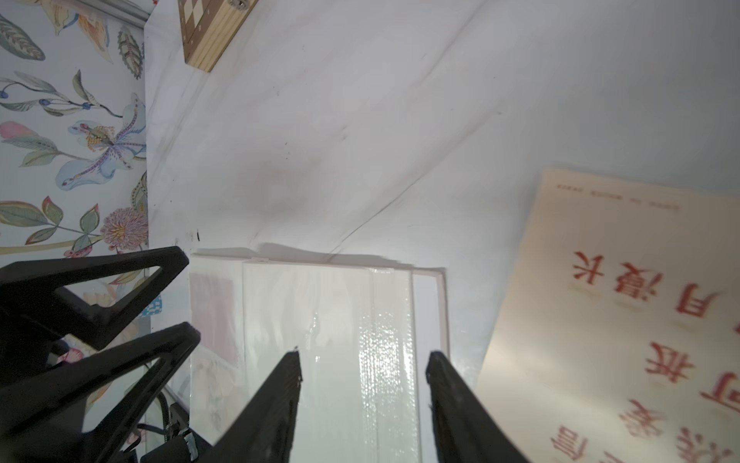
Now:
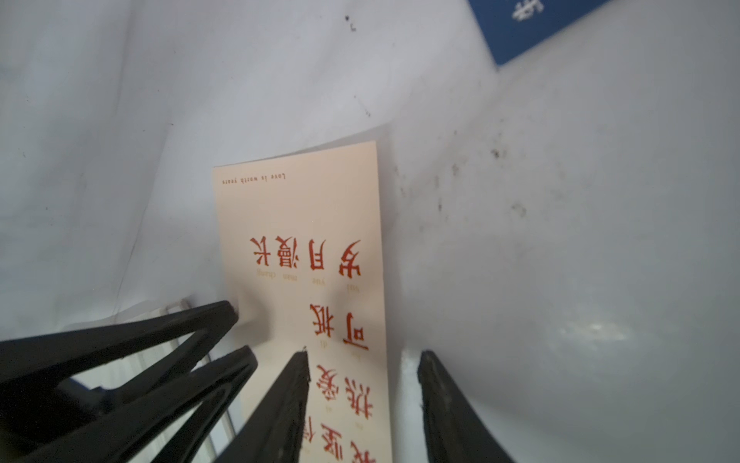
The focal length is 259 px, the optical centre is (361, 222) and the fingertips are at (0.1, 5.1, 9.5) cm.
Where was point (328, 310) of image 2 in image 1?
[686, 357]
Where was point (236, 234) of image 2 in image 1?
[553, 240]
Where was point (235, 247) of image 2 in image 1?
[543, 252]
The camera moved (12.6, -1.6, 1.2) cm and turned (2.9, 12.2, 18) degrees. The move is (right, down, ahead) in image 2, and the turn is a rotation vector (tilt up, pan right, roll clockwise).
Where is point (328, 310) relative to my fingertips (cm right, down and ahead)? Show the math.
In image 1: (686, 357)
Lens distortion: small
Without the rotation = (686, 357) rotated by (-2.9, -12.2, -18) degrees = (597, 264)
Disparity in x = 597 − 328 = 269 px
Pixels from centre = 597 − 361 = 236 px
Depth = (focal length × move right − pixels from centre × move ahead) / disparity = (259 × 12.6 − 236 × 1.2) / 269 = (3263.4 − 283.2) / 269 = 2980.2 / 269 = 11.1 cm
Right of the camera ≈ -1.4 cm
Down from the camera ≈ 3.5 cm
From the fingertips = (right, down, depth) − fingertips = (-1.4, 3.5, 11.1) − (0.1, 5.1, 9.5) = (-1.5, -1.6, 1.6) cm
Would the fingertips close on that exact spot? no
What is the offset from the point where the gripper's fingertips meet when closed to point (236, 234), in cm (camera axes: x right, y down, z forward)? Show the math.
In image 1: (553, 240)
Lens distortion: small
Without the rotation = (553, 240) rotated by (-2.9, -12.2, -18) degrees = (477, 205)
Disparity in x = 477 − 236 = 241 px
Pixels from centre = 477 − 361 = 116 px
Depth = (focal length × move right − pixels from centre × move ahead) / disparity = (259 × 12.6 − 116 × 1.2) / 241 = (3263.4 − 139.2) / 241 = 3124.2 / 241 = 13.0 cm
Right of the camera = (x − centre x) × depth / focal length = (236 − 361) × 13.0 / 259 = -6.3 cm
Down from the camera = (y − centre y) × depth / focal length = (234 − 222) × 13.0 / 259 = 0.6 cm
From the fingertips = (right, down, depth) − fingertips = (-6.3, 0.6, 13.0) − (0.1, 5.1, 9.5) = (-6.4, -4.5, 3.5) cm
Would the fingertips close on that exact spot? no
